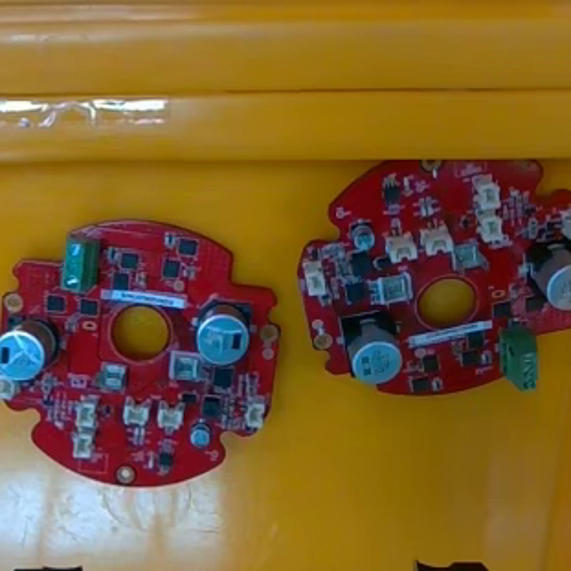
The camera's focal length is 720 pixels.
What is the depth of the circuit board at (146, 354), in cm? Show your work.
Physical span ≈ 8.8 cm
Edges: (0, 334), (275, 373)
Apparent span = √((275 − 0)² + (373 − 334)²) = 278 px
Distance from the camera = focal length × physical span ÷ apparent span = 720 × 8.8 ÷ 278 = 22.8 cm
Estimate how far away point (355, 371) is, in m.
0.225
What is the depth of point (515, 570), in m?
0.278
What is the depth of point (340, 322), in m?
0.234
